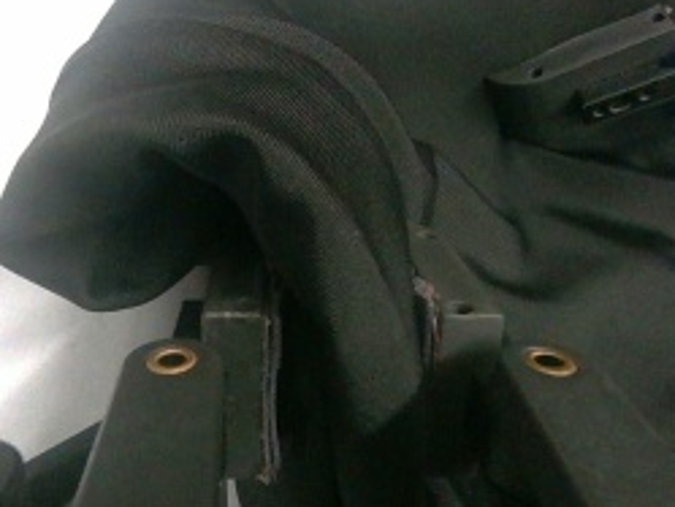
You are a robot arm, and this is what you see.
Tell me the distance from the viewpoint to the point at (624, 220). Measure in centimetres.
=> about 19.8 centimetres
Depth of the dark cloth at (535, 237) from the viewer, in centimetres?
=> about 18.8 centimetres
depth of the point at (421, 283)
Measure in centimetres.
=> about 8.6 centimetres
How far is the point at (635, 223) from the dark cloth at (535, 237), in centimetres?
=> about 3.7 centimetres
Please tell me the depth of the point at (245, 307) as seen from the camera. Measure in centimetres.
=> about 7.9 centimetres
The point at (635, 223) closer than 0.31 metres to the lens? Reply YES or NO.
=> YES
